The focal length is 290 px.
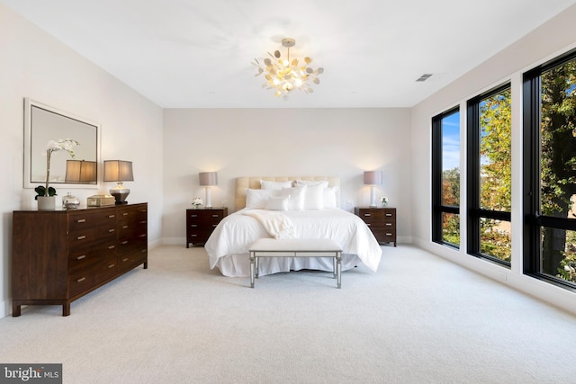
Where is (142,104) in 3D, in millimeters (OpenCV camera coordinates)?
(-2628, -1579, 5219)

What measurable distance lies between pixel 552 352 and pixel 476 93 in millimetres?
3292

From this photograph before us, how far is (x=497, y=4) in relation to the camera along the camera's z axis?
265 centimetres

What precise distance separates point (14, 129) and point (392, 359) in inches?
149

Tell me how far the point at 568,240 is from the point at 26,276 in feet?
16.9

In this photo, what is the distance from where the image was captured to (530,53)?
3.11 metres

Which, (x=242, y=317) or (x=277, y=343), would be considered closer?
(x=277, y=343)

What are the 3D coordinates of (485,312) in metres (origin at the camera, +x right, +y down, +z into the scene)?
(1.82, 1.11, 2.66)

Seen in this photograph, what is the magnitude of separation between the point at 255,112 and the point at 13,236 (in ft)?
14.6

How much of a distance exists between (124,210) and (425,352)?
3557 millimetres

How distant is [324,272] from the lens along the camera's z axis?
13.1 ft

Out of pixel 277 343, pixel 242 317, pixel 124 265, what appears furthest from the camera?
pixel 124 265

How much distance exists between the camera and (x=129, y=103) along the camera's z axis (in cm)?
475

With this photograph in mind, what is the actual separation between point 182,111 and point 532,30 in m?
5.71

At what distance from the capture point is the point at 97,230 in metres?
3.10

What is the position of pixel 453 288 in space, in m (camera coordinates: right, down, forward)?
(1.91, 1.11, 3.33)

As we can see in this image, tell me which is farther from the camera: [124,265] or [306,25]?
[124,265]

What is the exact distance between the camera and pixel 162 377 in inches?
69.4

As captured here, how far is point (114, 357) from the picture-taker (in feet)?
6.47

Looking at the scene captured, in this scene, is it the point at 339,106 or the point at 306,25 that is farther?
the point at 339,106

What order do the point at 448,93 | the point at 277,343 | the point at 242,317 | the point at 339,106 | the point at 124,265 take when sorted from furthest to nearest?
1. the point at 339,106
2. the point at 448,93
3. the point at 124,265
4. the point at 242,317
5. the point at 277,343

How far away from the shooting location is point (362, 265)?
4281 mm

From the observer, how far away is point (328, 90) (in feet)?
16.4
